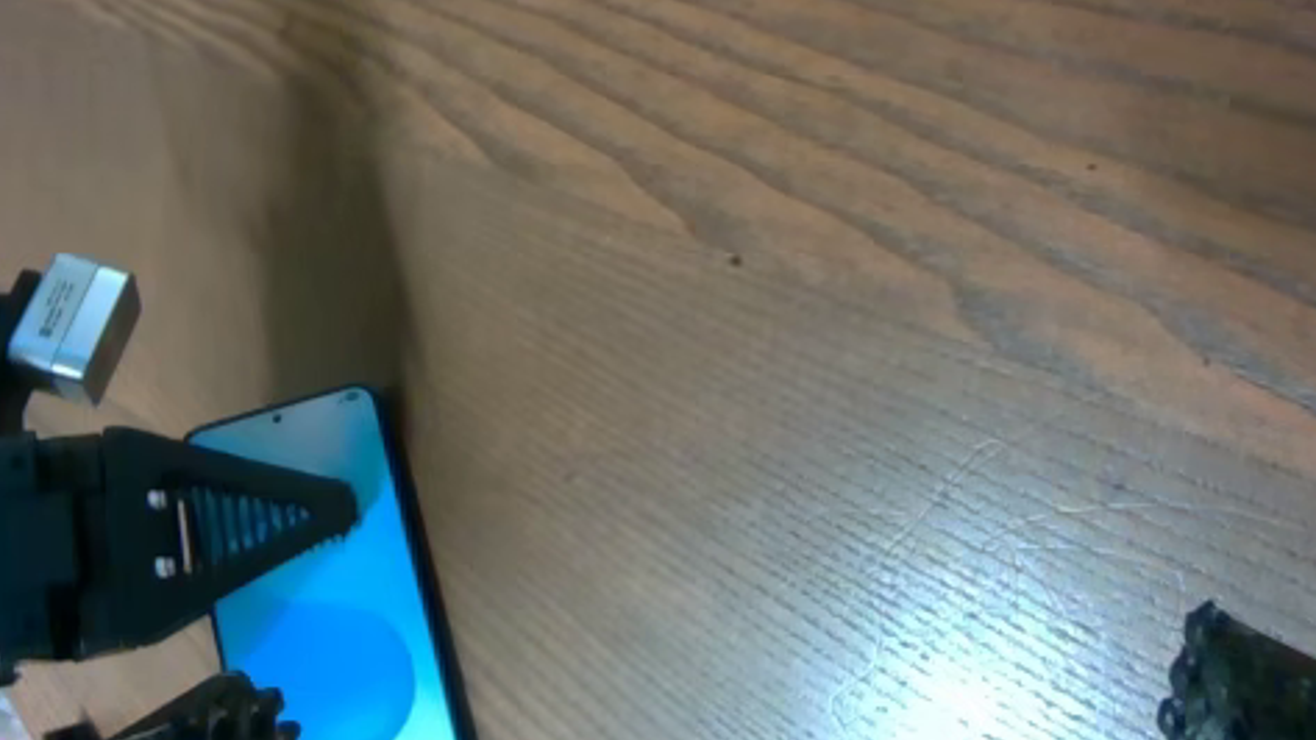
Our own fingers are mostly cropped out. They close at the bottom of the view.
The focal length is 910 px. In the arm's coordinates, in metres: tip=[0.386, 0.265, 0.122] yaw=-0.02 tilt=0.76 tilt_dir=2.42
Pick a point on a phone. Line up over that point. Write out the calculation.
Phone: pixel (335, 630)
Going straight down, the gripper lands at: (1030, 568)
Error right in the picture ≈ -0.226 m
Error up in the picture ≈ -0.041 m
Picture right, in the arm's axes = (cos(yaw), sin(yaw)) = (cos(-0.02), sin(-0.02)) = (1.000, -0.020)
Picture up, in the arm's axes = (-sin(yaw), cos(yaw)) = (0.020, 1.000)
Move = error right * picture right + error up * picture up = -0.226 * (1.000, -0.020) + (-0.041) * (0.020, 1.000) = (-0.227, -0.036) m
Goal = tip + move = (0.386, 0.265) + (-0.227, -0.036) = (0.159, 0.229) m
Distance to move = sqrt((-0.227)^2 + (-0.036)^2) = 0.230 m
Lined up already (within 0.02 m)? 0.230 >= 0.02, so no
